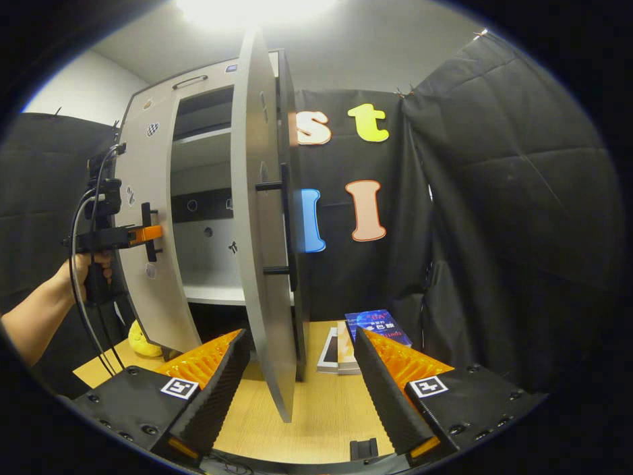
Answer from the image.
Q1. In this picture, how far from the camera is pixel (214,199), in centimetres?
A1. 29.2 cm.

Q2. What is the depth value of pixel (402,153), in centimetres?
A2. 38.9 cm.

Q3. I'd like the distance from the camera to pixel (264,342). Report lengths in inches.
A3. 3.4 in.

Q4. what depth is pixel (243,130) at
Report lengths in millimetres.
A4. 72 mm.

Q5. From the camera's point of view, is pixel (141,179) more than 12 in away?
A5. Nope.

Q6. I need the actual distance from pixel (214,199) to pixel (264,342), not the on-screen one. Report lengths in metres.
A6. 0.271 m.

